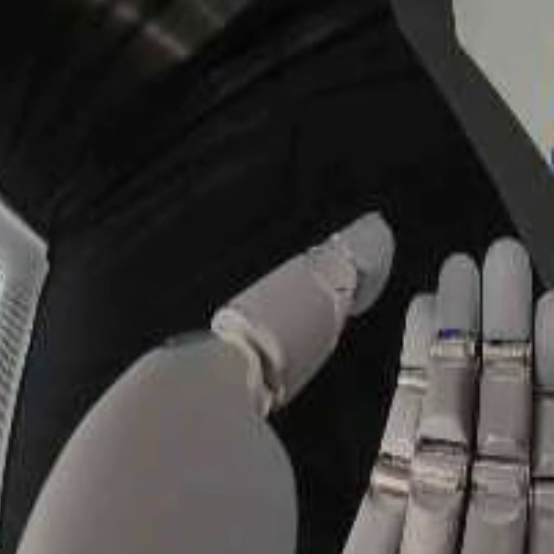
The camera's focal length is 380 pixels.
Between the spot at (141, 135) and the spot at (198, 168), which is nearer the lens?
the spot at (198, 168)

Between the spot at (242, 138) and the spot at (196, 308), which is nearer the lens?
the spot at (196, 308)

Between the spot at (102, 53) and the spot at (431, 89), which is nearer the lens?
the spot at (431, 89)

Length of the straight line joining the spot at (242, 138) and the spot at (141, 135)? No need to be exact. Say it as you would aloud.
five hundred thirteen millimetres

